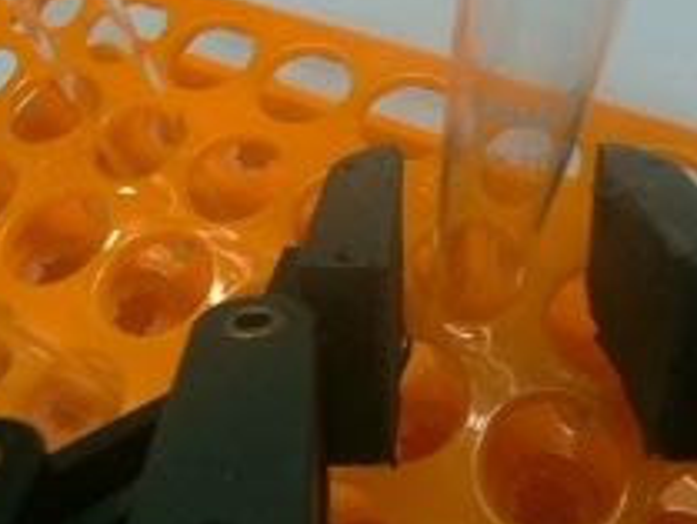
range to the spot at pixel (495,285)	9.8 cm
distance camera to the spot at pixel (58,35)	12.2 cm
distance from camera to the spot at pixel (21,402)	11.8 cm
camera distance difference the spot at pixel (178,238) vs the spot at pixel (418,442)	2.2 cm
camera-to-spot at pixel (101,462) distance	6.9 cm
